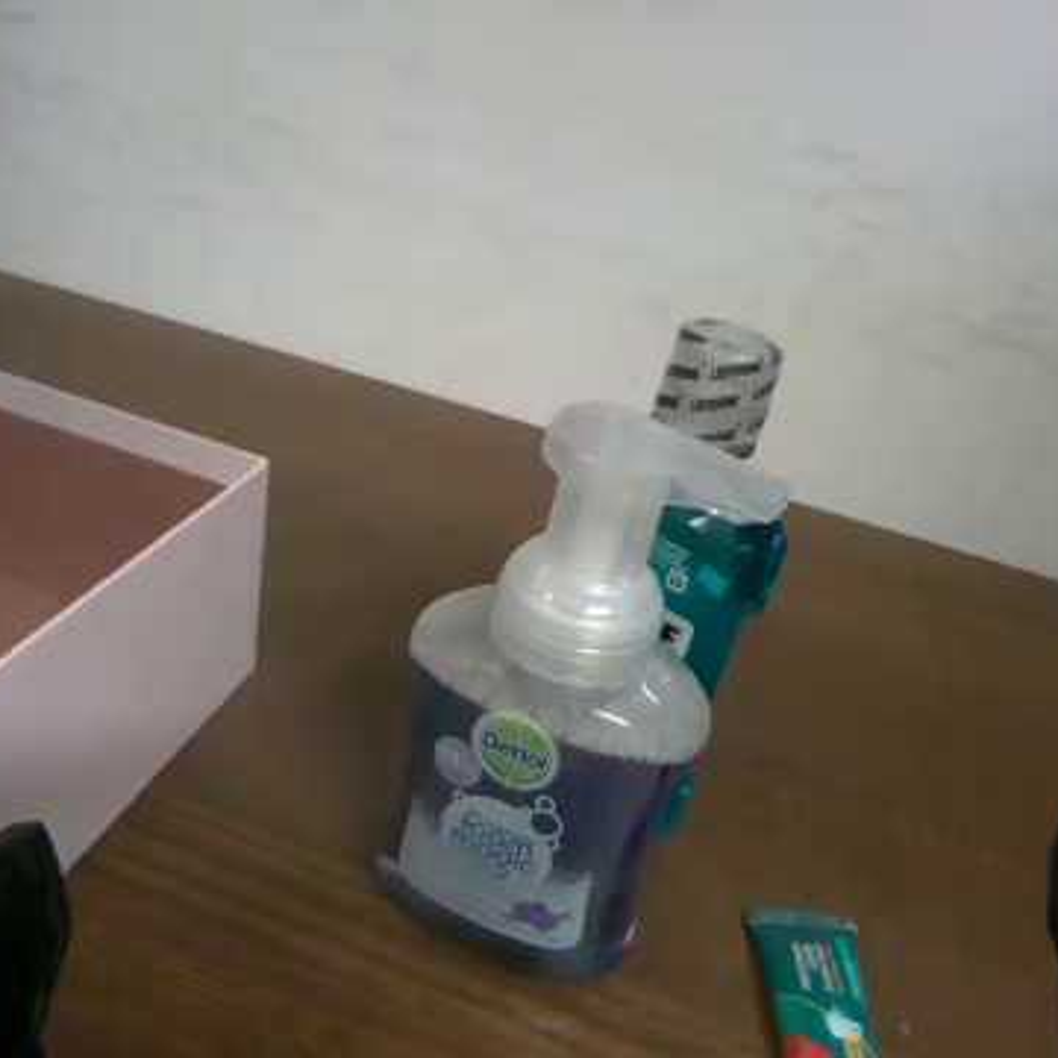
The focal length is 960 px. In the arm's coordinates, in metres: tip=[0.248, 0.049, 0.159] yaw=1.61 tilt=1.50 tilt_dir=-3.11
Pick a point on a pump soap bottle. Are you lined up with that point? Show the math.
Pump soap bottle: pixel (565, 715)
Spot straight below the gripper: below the picture
Offset right in the picture ≈ 0.026 m
Offset up in the picture ≈ 0.118 m
Picture right, in the arm's axes = (cos(yaw), sin(yaw)) = (cos(1.61), sin(1.61)) = (-0.039, 0.999)
Picture up, in the arm's axes = (-sin(yaw), cos(yaw)) = (-0.999, -0.039)
Move = offset right × picture right + offset up × picture up = 0.026 × (-0.039, 0.999) + 0.118 × (-0.999, -0.039) = (-0.119, 0.021) m
Goal = tip + move = (0.248, 0.049) + (-0.119, 0.021) = (0.129, 0.070) m
Distance to move = √((-0.119)² + 0.021²) = 0.121 m
Lined up (within 0.02 m)? 0.121 ≥ 0.02, so no
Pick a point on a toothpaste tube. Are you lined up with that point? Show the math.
Toothpaste tube: pixel (800, 941)
Spot straight below the gripper: below the picture
Offset right in the picture ≈ 0.121 m
Offset up in the picture ≈ 0.133 m
Picture right, in the arm's axes = (cos(yaw), sin(yaw)) = (cos(1.61), sin(1.61)) = (-0.039, 0.999)
Picture up, in the arm's axes = (-sin(yaw), cos(yaw)) = (-0.999, -0.039)
Move = offset right × picture right + offset up × picture up = 0.121 × (-0.039, 0.999) + 0.133 × (-0.999, -0.039) = (-0.138, 0.116) m
Goal = tip + move = (0.248, 0.049) + (-0.138, 0.116) = (0.110, 0.165) m
Distance to move = √((-0.138)² + 0.116²) = 0.180 m
Lined up (within 0.02 m)? 0.180 ≥ 0.02, so no
